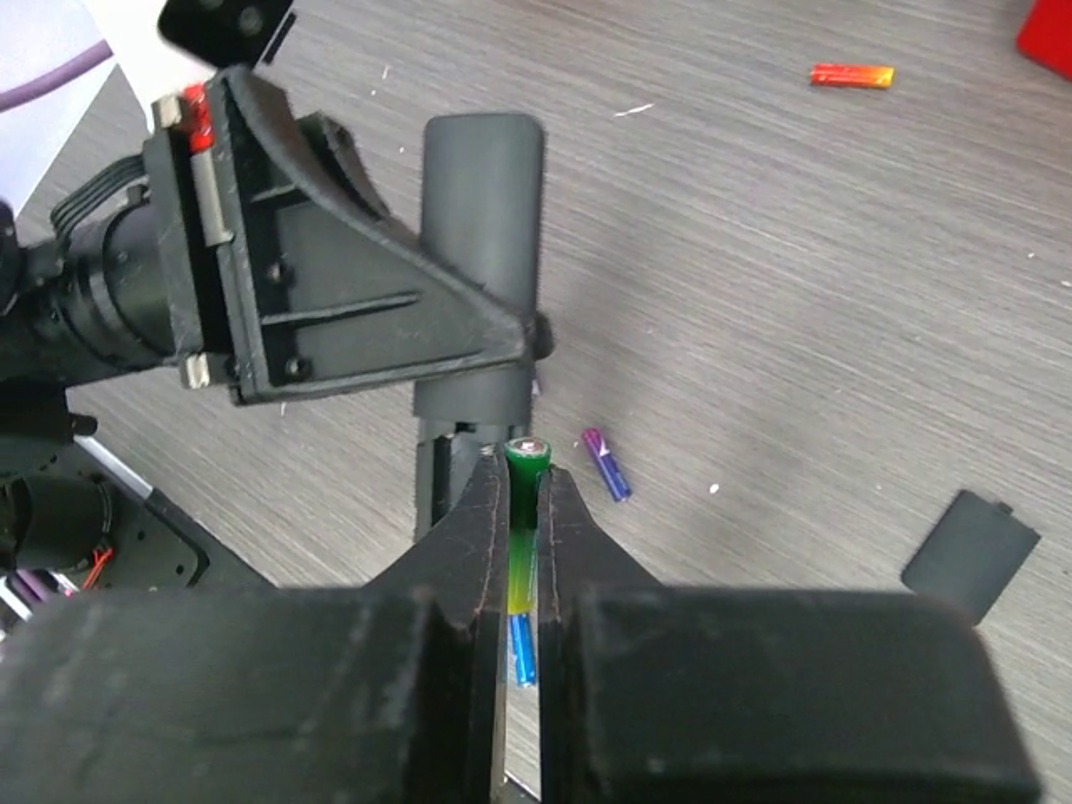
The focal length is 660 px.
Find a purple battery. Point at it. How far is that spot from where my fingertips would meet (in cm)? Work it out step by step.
Where the fingertips would meet: at (526, 480), depth ~ 14.9 cm
Purple battery: at (593, 439), depth ~ 36.5 cm
Ahead = object depth - fingertip depth = 36.5 - 14.9 = 21.6 cm
Right of the fingertips ~ 3.3 cm
Down from the fingertips ~ 0.3 cm
Straight-line distance = sqrt(ahead**2 + right**2 + down**2) = sqrt(21.6**2 + 3.3**2 + 0.3**2) = 21.9 cm
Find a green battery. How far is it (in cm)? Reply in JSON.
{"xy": [526, 453], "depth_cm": 13.8}
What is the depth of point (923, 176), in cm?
35.7
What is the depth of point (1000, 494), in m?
0.318
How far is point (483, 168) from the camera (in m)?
0.193
